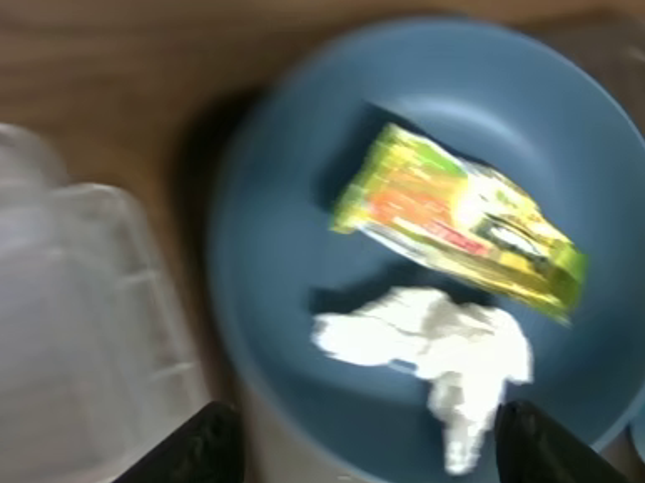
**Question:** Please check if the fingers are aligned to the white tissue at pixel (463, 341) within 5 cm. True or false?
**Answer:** False.

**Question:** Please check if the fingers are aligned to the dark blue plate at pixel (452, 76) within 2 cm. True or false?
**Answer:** False.

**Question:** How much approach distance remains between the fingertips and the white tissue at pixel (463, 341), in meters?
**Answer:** Looks like 0.121 m.

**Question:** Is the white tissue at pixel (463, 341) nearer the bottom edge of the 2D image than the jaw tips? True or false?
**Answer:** False.

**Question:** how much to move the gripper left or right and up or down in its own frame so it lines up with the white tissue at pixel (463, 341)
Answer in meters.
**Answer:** Move 0.044 m right and 0.073 m down.

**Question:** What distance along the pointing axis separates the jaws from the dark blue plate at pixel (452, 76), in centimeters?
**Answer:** About 20.2 cm, forward only.

